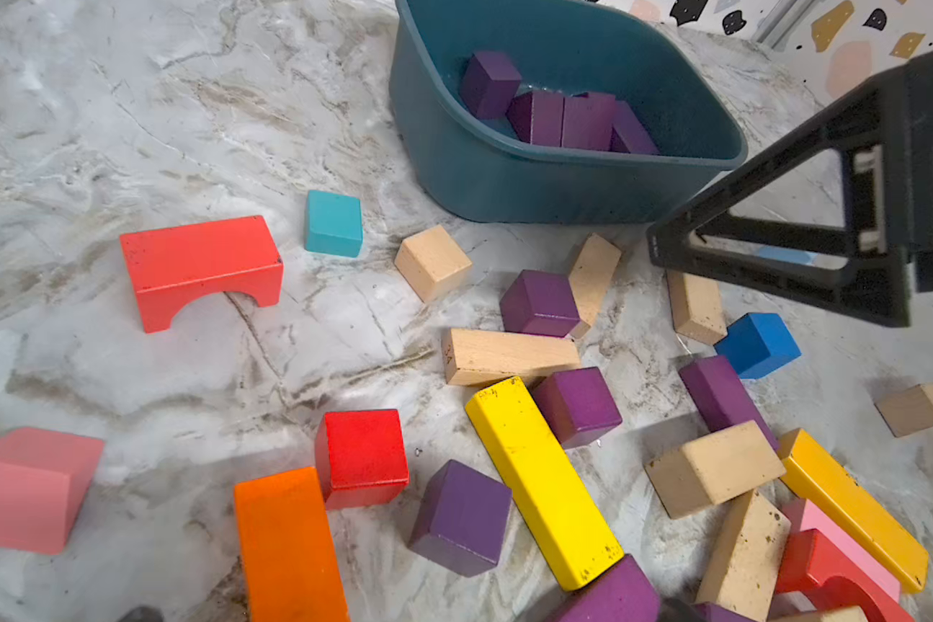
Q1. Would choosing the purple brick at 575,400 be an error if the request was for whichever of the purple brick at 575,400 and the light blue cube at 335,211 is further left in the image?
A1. yes

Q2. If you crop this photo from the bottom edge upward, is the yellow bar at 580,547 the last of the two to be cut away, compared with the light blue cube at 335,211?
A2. no

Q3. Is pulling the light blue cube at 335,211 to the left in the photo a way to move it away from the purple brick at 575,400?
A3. yes

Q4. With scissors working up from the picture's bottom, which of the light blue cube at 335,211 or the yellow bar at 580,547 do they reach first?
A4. the yellow bar

